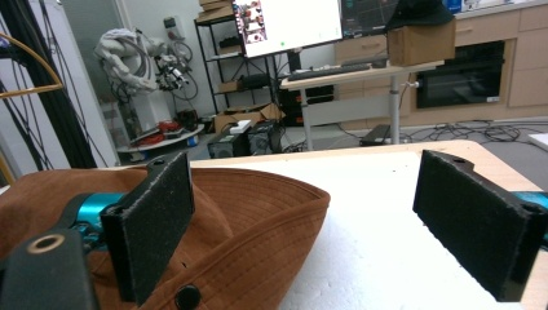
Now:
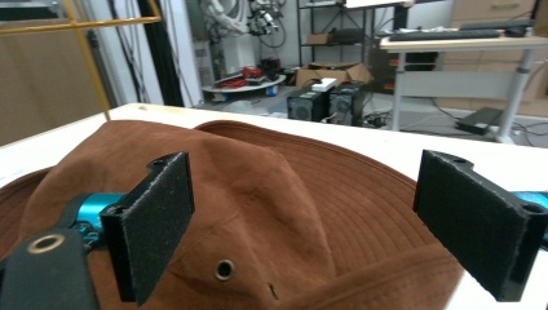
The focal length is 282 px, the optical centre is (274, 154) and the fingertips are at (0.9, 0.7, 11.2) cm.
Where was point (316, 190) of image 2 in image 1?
[228, 208]
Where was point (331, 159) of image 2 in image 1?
[238, 181]
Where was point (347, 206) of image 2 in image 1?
[254, 212]
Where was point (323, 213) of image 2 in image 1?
[235, 222]
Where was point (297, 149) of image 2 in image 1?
[210, 179]
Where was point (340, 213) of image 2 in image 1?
[249, 219]
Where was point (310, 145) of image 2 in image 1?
[220, 173]
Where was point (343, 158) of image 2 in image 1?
[247, 177]
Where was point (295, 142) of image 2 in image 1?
[207, 174]
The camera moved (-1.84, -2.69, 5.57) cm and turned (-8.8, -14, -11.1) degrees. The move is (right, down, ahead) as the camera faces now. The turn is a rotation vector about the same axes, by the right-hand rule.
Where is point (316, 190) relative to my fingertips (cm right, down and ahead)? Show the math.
Match in image 1: (228, 208)
Lens distortion: small
Corrected for the turn = (228, 208) rotated by (8.8, 14, 11.1) degrees = (292, 161)
Shift in y = 161 − 190 = -29 px
Pixels from centre = 161 − 154 = 7 px
Depth = (focal length × move down − pixels from centre × move ahead) / shift = (282 × (-2.69) − 7 × 5.57) / (-29) = (-758.58 − 38.99) / (-29) = -797.57 / (-29) = 27.5 cm
Right of the camera = (x − centre x) × depth / focal length = (316 − 274) × 27.5 / 282 = 4.1 cm
Down from the camera = (y − centre y) × depth / focal length = (190 − 154) × 27.5 / 282 = 3.5 cm
From the fingertips = (right, down, depth) − fingertips = (4.1, 3.5, 27.5) − (0.9, 0.7, 11.2) = (3.2, 2.8, 16.3) cm
Would the fingertips close on that exact spot? no
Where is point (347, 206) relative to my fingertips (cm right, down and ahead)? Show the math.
Match in image 1: (254, 212)
Lens distortion: small
Corrected for the turn = (254, 212) rotated by (8.8, 14, 11.1) degrees = (316, 170)
Shift in y = 170 − 206 = -36 px
Pixels from centre = 170 − 154 = 16 px
Depth = (focal length × move down − pixels from centre × move ahead) / shift = (282 × (-2.69) − 16 × 5.57) / (-36) = (-758.58 − 89.12) / (-36) = -847.7 / (-36) = 23.5 cm
Right of the camera = (x − centre x) × depth / focal length = (347 − 274) × 23.5 / 282 = 6.1 cm
Down from the camera = (y − centre y) × depth / focal length = (206 − 154) × 23.5 / 282 = 4.3 cm
From the fingertips = (right, down, depth) − fingertips = (6.1, 4.3, 23.5) − (0.9, 0.7, 11.2) = (5.2, 3.6, 12.3) cm
Would the fingertips close on that exact spot? no
